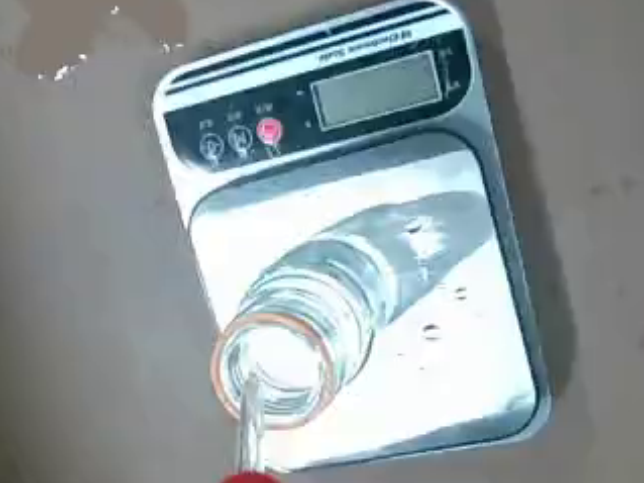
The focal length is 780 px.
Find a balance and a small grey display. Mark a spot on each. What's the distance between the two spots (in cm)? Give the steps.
Balance: pixel (350, 118), depth ≈ 34.4 cm
Small grey display: pixel (398, 83), depth ≈ 33.6 cm
Difference in the image plane ≈ 2.4 cm
Depth difference = 34.4 − 33.6 = 0.8 cm
Distance = √(difference in the image plane² + depth difference²) = √(2.4² + 0.8²) = 2.5 cm
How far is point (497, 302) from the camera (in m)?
0.336
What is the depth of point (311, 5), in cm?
35.6
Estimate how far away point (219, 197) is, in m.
0.355
